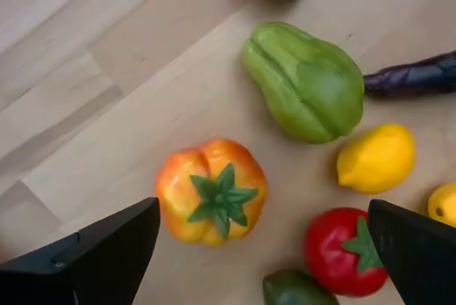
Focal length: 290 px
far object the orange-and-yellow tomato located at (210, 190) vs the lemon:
lemon
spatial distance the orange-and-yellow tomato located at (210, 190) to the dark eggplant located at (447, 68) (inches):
8.2
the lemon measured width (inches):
1.8
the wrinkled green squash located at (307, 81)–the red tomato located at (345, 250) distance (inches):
5.0
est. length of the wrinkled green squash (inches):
3.8
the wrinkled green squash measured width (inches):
2.6
